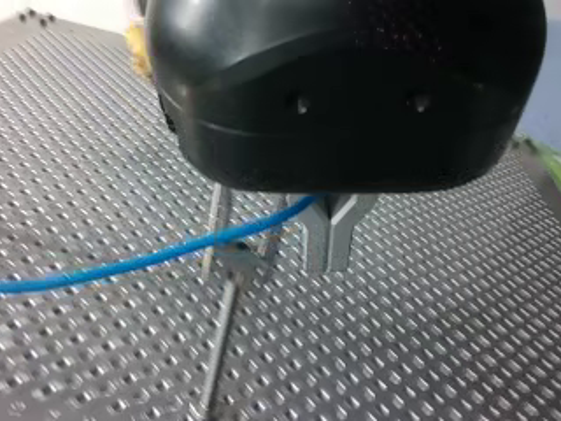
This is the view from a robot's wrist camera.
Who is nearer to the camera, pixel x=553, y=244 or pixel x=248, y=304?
pixel x=248, y=304
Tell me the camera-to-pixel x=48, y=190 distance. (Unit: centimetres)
46.2
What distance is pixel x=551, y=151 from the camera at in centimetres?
86.5
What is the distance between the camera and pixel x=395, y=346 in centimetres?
39.8
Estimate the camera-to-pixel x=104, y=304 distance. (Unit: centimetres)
36.6
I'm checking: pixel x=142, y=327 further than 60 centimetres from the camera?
no
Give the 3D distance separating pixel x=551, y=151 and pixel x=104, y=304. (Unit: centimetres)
76.5
